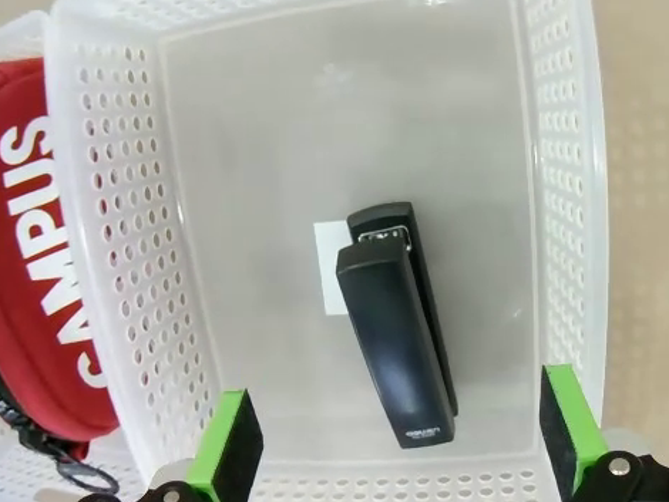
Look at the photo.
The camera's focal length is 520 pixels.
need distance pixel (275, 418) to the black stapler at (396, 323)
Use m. Roughly 0.130 m
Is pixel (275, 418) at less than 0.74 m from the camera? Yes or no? Yes
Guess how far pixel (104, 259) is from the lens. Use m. Roughly 0.218 m
